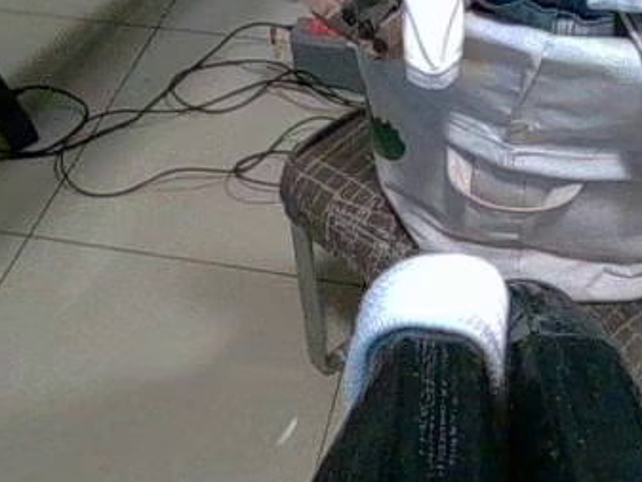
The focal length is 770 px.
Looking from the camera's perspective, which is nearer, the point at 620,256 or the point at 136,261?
the point at 620,256

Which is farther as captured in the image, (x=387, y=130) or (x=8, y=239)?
(x=8, y=239)

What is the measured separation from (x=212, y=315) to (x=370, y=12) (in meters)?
0.700

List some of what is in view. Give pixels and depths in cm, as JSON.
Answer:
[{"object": "brown stool", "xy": [364, 195], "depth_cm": 71.2}]

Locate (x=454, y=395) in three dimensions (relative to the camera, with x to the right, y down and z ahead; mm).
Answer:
(12, 14, 69)

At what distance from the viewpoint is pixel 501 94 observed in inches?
18.93

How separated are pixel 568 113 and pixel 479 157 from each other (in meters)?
0.086

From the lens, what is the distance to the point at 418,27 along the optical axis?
430 millimetres

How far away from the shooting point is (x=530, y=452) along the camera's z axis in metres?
0.070

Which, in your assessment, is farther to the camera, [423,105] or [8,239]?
[8,239]

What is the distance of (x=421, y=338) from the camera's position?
7.7 centimetres

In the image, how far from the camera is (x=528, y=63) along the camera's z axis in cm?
44.6

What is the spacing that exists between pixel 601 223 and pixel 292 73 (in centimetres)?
88.4

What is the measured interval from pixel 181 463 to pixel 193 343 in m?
0.167

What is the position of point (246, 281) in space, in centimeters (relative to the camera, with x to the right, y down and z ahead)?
(-10.4, 5.7, 112.9)

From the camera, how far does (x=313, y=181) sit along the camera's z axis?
740 mm

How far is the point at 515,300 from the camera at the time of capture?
9.0 centimetres

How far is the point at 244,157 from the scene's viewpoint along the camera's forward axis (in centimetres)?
126.4
